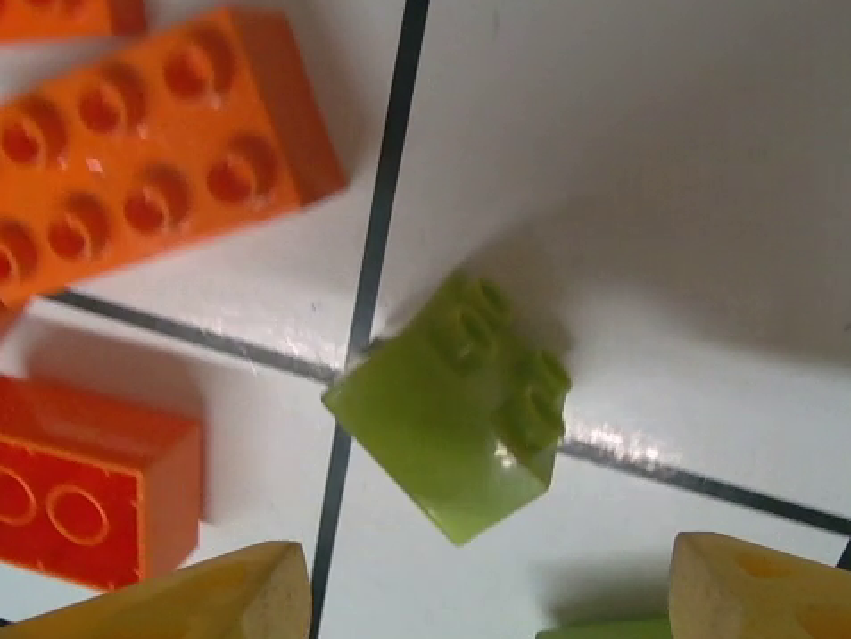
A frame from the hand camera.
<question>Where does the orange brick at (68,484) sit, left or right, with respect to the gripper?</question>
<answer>Pretty sure it's left.</answer>
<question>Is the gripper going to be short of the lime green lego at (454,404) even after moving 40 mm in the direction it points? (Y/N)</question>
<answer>N</answer>
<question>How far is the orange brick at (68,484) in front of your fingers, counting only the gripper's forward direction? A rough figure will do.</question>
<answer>Roughly 37 mm ahead of the tips.</answer>
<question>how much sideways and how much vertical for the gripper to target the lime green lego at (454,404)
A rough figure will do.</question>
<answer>Go 4 mm to the left and 16 mm up.</answer>
